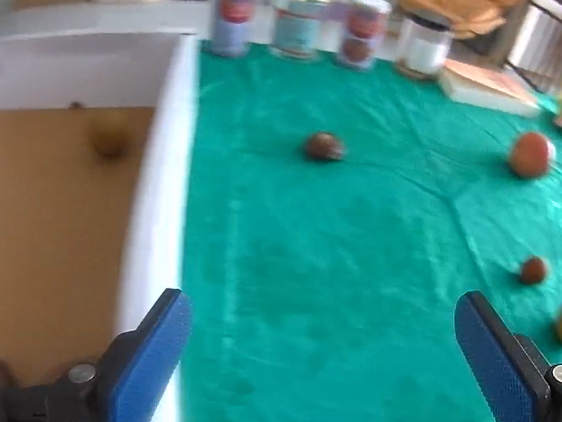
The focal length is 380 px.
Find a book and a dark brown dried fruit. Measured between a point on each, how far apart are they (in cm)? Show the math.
Book: at (468, 83), depth: about 62.3 cm
Dark brown dried fruit: at (324, 145), depth: about 40.7 cm
Offset in the image plane: about 29.3 cm
Depth offset = 62.3 - 40.7 = 21.6 cm
Distance = sqrt(offset in the image plane^2 + depth offset^2) = sqrt(29.3^2 + 21.6^2) = 36.4 cm
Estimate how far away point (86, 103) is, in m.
0.387
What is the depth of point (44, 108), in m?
0.372
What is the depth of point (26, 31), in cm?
165.6
